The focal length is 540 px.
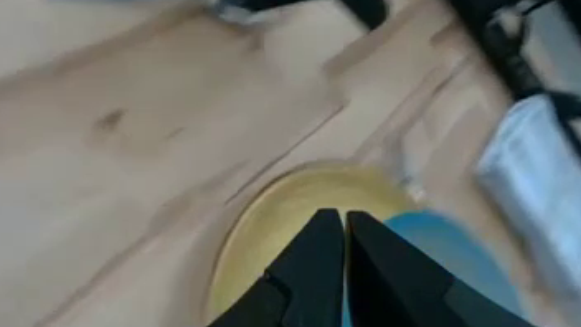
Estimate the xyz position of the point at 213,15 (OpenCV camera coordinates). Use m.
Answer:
(-0.063, -0.121, 0.433)

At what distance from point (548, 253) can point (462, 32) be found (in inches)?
11.58

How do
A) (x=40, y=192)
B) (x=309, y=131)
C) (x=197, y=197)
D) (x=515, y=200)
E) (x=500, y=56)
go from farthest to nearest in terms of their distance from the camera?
(x=500, y=56)
(x=515, y=200)
(x=309, y=131)
(x=197, y=197)
(x=40, y=192)

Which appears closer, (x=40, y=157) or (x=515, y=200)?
(x=40, y=157)

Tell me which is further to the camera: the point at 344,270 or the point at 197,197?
the point at 197,197

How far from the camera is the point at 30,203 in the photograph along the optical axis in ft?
0.97

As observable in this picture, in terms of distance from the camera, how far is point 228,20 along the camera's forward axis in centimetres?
44.0

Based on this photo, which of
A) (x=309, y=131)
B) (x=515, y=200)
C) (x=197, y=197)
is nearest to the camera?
(x=197, y=197)

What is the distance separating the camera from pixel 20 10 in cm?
33.3

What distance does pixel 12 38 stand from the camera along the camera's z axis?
323 mm

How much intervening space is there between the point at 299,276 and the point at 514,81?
69.0 centimetres

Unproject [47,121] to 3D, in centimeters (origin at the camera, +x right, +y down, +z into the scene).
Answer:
(-14.5, -2.5, 31.8)

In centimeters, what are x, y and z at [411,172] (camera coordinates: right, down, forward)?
(11.5, 0.8, 50.9)

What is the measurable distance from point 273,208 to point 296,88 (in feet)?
0.42

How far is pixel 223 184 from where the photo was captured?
0.38 m

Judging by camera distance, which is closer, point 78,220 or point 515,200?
point 78,220

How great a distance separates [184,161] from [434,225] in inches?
7.05

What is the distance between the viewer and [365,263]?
0.274 ft

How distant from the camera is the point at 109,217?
319 millimetres

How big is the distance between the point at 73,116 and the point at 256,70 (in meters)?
0.16

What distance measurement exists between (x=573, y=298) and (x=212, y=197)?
43.0 centimetres

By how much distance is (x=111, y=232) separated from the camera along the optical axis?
316 mm

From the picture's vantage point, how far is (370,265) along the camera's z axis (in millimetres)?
81
